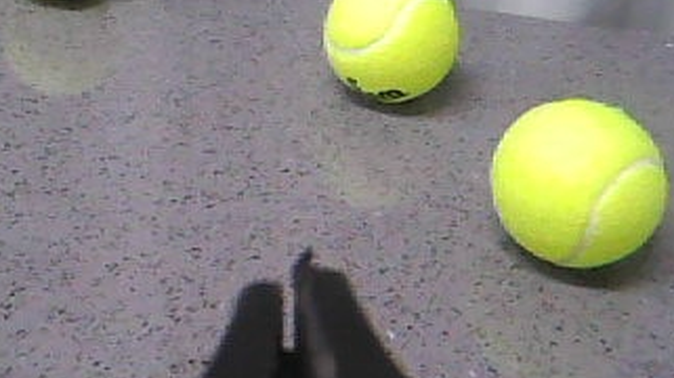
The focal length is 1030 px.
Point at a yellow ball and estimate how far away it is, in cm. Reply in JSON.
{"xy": [580, 173], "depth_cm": 39.0}
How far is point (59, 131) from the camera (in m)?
0.483
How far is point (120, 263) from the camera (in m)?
0.403
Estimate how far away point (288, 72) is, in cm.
55.1
